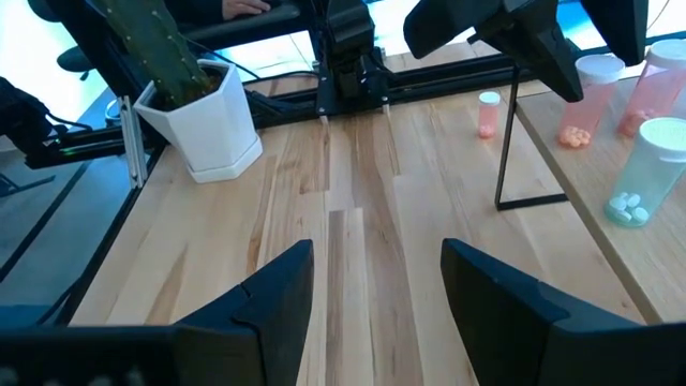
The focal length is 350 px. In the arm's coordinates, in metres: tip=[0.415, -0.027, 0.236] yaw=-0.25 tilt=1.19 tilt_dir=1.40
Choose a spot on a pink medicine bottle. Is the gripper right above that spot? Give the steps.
Pink medicine bottle: at (598, 68)
Going straight down, the gripper lands: below the picture
Offset right in the picture ≈ 0.143 m
Offset up in the picture ≈ 0.146 m
Picture right, in the arm's axes = (cos(yaw), sin(yaw)) = (cos(-0.25), sin(-0.25)) = (0.969, -0.247)
Picture up, in the arm's axes = (-sin(yaw), cos(yaw)) = (0.247, 0.969)
Move = offset right * picture right + offset up * picture up = 0.143 * (0.969, -0.247) + 0.146 * (0.247, 0.969) = (0.175, 0.106) m
Target = tip + move = (0.415, -0.027) + (0.175, 0.106) = (0.590, 0.079) m
Distance to move = sqrt(0.175^2 + 0.106^2) = 0.205 m
Lined up (within 0.02 m)? 0.205 >= 0.02, so no
